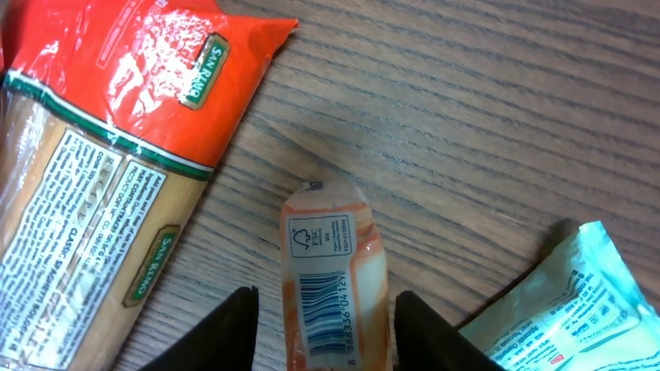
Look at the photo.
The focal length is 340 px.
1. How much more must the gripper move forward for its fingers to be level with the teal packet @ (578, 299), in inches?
Approx. 0.7 in.
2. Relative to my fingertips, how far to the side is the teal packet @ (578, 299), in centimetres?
Estimate: 8.7 cm right.
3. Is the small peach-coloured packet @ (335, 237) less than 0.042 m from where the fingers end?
Yes
